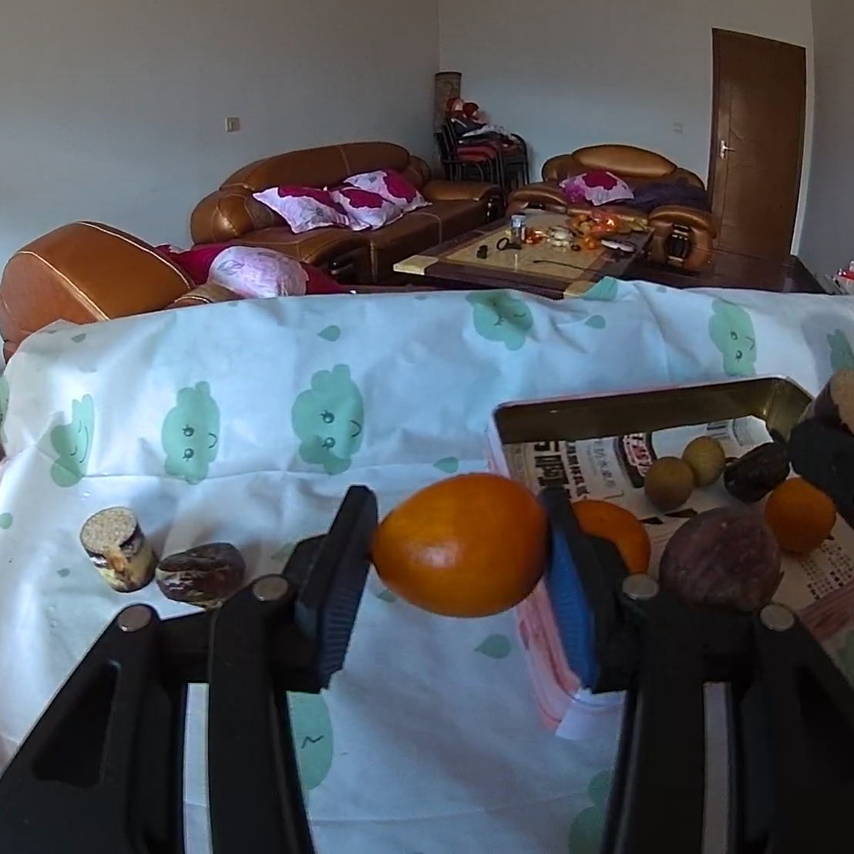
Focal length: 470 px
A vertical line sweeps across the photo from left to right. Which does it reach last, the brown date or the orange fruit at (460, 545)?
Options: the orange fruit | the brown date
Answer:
the orange fruit
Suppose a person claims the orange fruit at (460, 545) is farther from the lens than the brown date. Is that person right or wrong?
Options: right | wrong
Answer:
wrong
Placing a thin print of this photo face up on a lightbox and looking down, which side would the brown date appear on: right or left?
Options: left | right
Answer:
left
